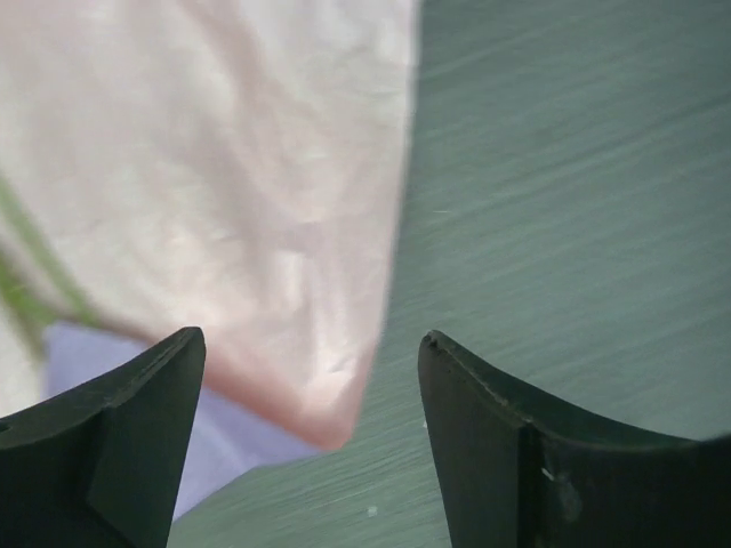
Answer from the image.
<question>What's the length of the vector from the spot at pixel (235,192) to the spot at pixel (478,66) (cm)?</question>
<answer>Estimated: 17.2 centimetres.</answer>
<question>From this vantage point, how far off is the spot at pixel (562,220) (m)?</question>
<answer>Depth: 0.348 metres.</answer>
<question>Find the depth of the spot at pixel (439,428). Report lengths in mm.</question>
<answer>It's 127 millimetres away.</answer>
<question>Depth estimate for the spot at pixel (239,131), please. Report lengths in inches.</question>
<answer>Close to 11.9 inches.</answer>
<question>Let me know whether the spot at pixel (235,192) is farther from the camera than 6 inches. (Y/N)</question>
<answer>Y</answer>
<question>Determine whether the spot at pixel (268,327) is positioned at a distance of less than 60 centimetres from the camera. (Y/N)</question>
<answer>Y</answer>
